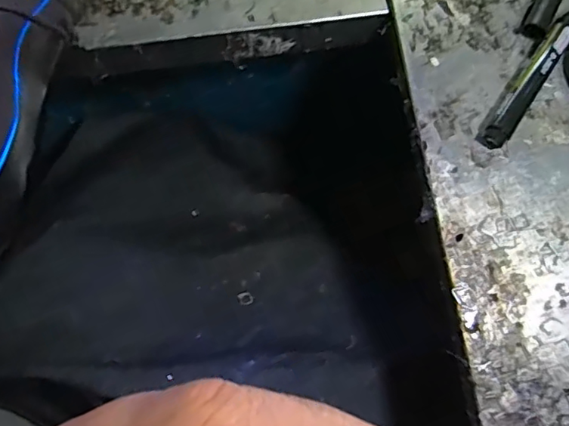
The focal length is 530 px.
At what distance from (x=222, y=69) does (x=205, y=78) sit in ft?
0.067

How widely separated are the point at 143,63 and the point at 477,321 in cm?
29.6

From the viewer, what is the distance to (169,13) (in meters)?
0.379

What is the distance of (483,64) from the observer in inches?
14.46

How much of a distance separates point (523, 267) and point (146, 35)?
0.300 meters

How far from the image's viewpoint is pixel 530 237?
0.345 metres

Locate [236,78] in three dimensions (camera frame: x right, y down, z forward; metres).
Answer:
(-0.050, -0.140, 0.549)

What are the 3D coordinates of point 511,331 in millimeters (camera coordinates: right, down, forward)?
(142, 74, 333)

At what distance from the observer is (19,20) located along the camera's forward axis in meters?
0.233

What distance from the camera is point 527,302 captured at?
33.7cm

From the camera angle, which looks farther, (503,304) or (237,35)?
(237,35)

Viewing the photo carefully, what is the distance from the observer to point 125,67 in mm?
397

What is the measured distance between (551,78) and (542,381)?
20.3 cm

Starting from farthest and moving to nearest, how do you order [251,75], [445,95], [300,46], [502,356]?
[251,75] > [300,46] > [445,95] > [502,356]

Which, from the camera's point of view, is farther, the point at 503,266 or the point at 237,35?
the point at 237,35

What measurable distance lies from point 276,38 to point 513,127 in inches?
7.04

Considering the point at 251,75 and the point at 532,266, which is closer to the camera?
the point at 532,266

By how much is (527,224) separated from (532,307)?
5.3 cm

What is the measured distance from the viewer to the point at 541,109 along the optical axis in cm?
36.0

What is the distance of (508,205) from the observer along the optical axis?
34.8 centimetres

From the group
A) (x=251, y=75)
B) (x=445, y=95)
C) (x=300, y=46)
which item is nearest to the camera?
(x=445, y=95)

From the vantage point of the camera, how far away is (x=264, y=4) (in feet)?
1.245

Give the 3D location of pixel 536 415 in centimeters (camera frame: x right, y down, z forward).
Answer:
(15.2, 12.2, 32.3)
